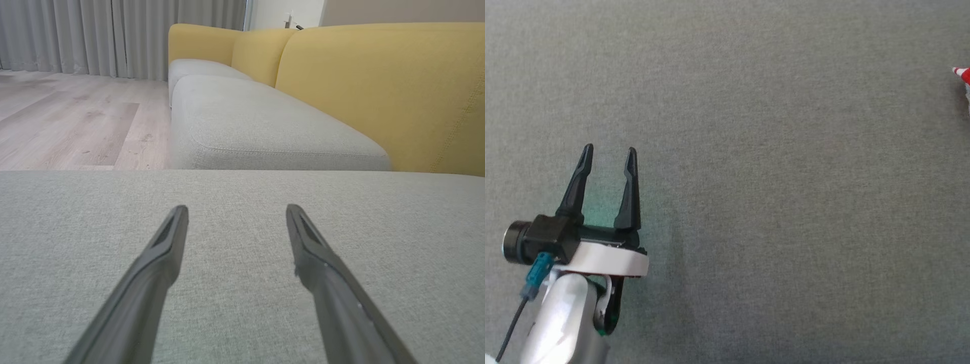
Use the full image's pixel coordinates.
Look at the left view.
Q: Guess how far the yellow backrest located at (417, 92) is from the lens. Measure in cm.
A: Approx. 67 cm
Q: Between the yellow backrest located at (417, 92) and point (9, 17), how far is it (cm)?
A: Approx. 389 cm
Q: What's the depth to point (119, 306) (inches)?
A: Approx. 2 in
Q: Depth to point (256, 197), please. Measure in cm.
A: Approx. 27 cm
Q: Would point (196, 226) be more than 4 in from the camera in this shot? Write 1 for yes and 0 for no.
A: 1
